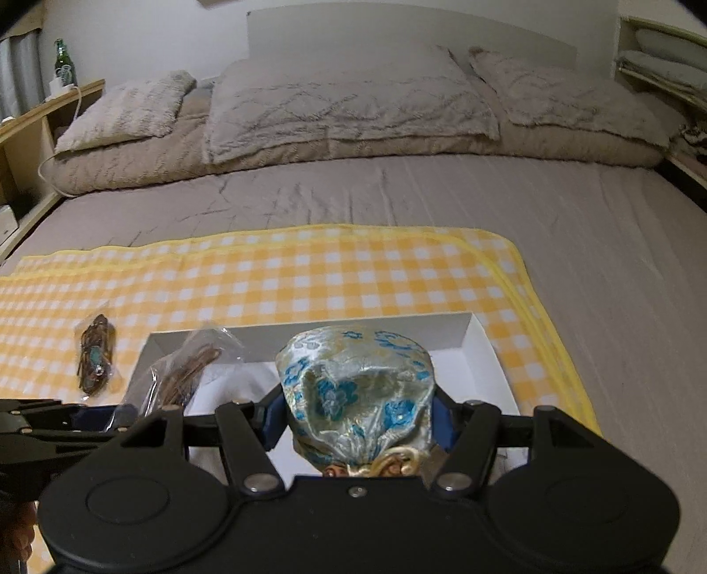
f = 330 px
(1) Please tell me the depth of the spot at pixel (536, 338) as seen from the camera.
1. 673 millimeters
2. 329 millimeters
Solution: 2
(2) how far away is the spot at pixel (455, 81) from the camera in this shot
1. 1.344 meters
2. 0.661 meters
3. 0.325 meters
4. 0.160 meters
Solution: 2
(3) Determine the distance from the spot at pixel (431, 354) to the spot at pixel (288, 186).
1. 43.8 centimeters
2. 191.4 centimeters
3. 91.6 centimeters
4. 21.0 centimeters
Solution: 1
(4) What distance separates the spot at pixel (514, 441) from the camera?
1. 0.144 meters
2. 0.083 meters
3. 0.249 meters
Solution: 2
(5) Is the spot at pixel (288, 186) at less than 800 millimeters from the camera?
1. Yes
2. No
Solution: 1
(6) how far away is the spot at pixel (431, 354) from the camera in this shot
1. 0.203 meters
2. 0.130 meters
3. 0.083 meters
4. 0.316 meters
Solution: 4
